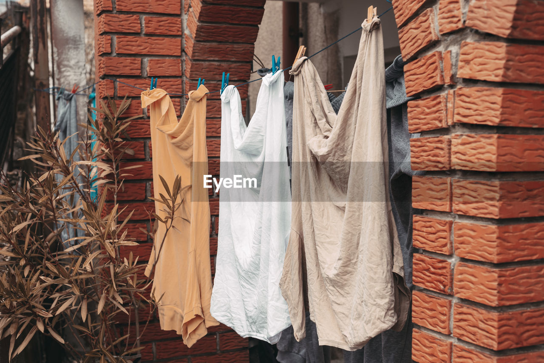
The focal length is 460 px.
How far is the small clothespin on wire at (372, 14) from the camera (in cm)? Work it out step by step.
Opposite edges: (372, 5), (370, 23)
Physical size ~ 5.4 cm
Apparent size = sqrt((372 - 370)**2 + (23 - 5)**2) = 18 px
Distance from the camera = focal length * physical size / apparent size = 460 * 5.4 / 18 = 138.0 cm
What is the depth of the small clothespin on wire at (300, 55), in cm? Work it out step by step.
Opposite edges: (301, 45), (294, 64)
Physical size ~ 8.1 cm
Apparent size = sqrt((301 - 294)**2 + (64 - 45)**2) = 20 px
Distance from the camera = focal length * physical size / apparent size = 460 * 8.1 / 20 = 186.3 cm
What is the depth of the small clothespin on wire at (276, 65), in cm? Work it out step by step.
Opposite edges: (273, 54), (273, 74)
Physical size ~ 7.9 cm
Apparent size = 74 - 54 = 20 px
Distance from the camera = focal length * physical size / apparent size = 460 * 7.9 / 20 = 181.7 cm
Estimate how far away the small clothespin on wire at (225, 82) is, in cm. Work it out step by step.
Opposite edges: (224, 72), (221, 94)
Physical size ~ 11.0 cm
Apparent size = sqrt((224 - 221)**2 + (94 - 72)**2) = 22 px
Distance from the camera = focal length * physical size / apparent size = 460 * 11.0 / 22 = 230.0 cm
